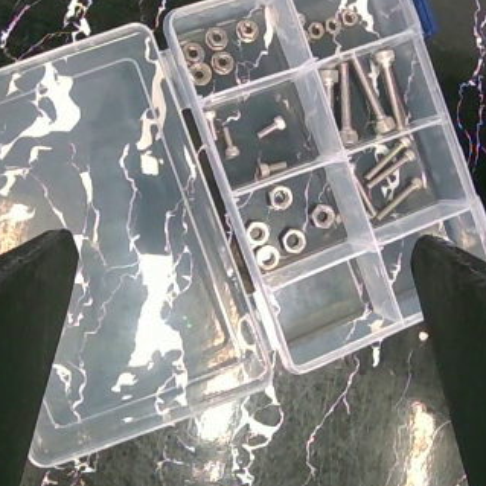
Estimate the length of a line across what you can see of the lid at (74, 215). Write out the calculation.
Actual size ≈ 21.1 cm
Edge pixels: (18, 63), (152, 428)
Apparent size = √((152 − 18)² + (428 − 63)²) = 389 px
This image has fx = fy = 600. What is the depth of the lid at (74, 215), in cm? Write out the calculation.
Depth = focal length × actual size ÷ apparent size = 600 × 21.1 ÷ 389 = 32.5 cm
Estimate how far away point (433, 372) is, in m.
0.363
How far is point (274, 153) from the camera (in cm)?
34.6
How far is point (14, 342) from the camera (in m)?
0.111
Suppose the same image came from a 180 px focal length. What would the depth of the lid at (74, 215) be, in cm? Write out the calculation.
Depth = focal length × actual size ÷ apparent size = 180 × 21.1 ÷ 389 = 9.8 cm
